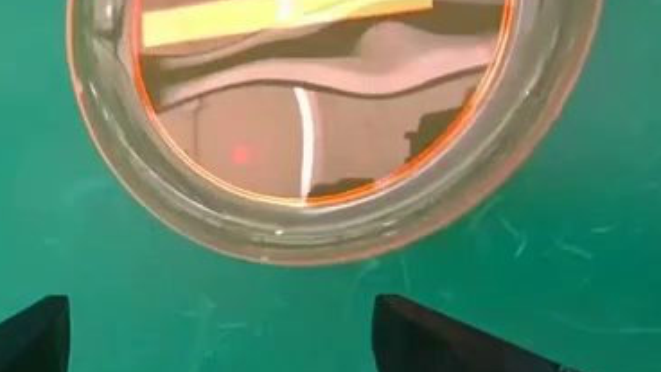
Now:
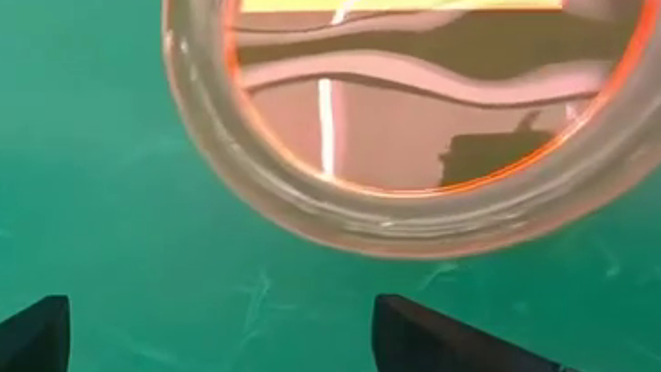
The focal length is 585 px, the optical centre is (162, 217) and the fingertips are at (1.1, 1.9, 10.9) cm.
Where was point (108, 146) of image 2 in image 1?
[37, 192]
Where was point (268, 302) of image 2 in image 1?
[215, 323]
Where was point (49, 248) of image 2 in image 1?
out of view
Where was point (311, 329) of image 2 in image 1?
[259, 344]
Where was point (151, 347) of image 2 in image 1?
out of view
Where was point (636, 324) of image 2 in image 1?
[551, 294]
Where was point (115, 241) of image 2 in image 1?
[58, 283]
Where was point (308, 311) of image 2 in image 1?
[254, 327]
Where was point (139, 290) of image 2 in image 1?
[89, 328]
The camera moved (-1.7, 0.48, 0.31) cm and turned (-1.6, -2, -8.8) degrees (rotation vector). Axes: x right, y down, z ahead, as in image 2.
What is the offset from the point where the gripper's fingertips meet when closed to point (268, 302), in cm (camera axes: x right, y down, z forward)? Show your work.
Same point in image 1: (215, 323)
Lens distortion: small
Without the rotation = (215, 323) rotated by (1.6, 2, 8.8) degrees = (220, 315)
Shift in x = 220 - 268 = -48 px
Pixels from centre = 220 - 162 = 58 px
Depth = (focal length * move right - pixels from centre * move ahead) / shift = (585 * (-1.7) - 58 * 0.31) / (-48) = (-994.5 - 17.98) / (-48) = -1012.48 / (-48) = 21.1 cm
Right of the camera = (x - centre x) * depth / focal length = (268 - 162) * 21.1 / 585 = 3.8 cm
Down from the camera = (y - centre y) * depth / focal length = (302 - 217) * 21.1 / 585 = 3.1 cm
From the fingertips = (right, down, depth) - fingertips = (3.8, 3.1, 21.1) - (1.1, 1.9, 10.9) = (2.7, 1.2, 10.2) cm
Between the fingers? no
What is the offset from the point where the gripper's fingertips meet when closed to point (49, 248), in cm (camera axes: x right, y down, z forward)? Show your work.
Same point in image 1: out of view, so can't triangulate
Depth by eye ~ 24.9 cm
Right of the camera = (x - centre x) * depth / focal length = (49 - 162) * 24.9 / 585 = -4.8 cm
Down from the camera = (y - centre y) * depth / focal length = (248 - 217) * 24.9 / 585 = 1.3 cm
From the fingertips = (right, down, depth) - fingertips = (-4.8, 1.3, 24.9) - (1.1, 1.9, 10.9) = (-5.9, -0.6, 14.0) cm
Between the fingers? no
